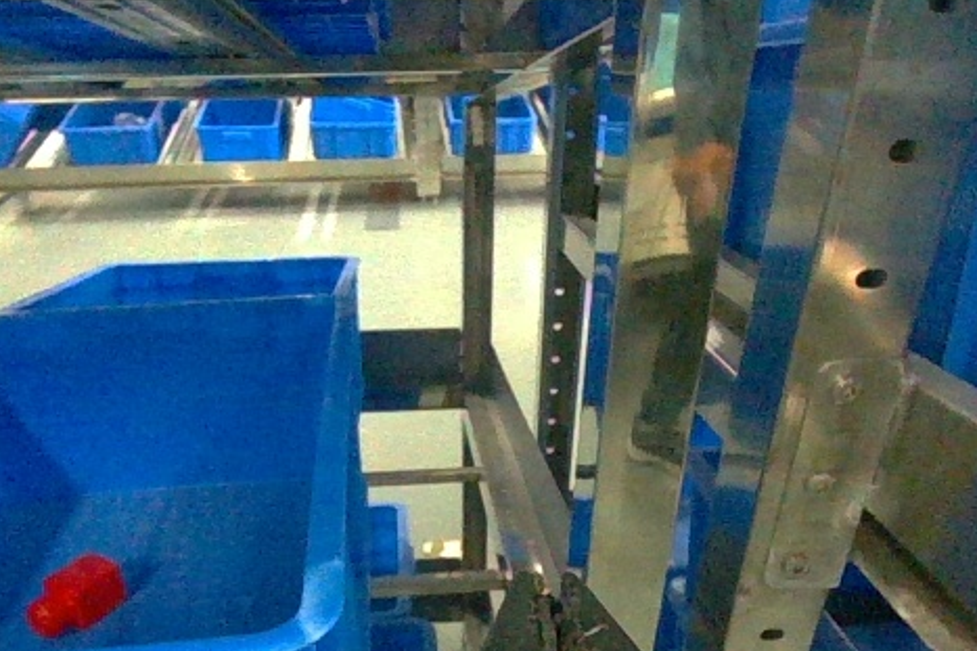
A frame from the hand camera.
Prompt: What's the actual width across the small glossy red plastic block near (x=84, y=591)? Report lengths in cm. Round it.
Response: Around 4 cm.

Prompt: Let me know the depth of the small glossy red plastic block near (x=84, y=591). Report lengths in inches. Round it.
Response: Around 22 in.

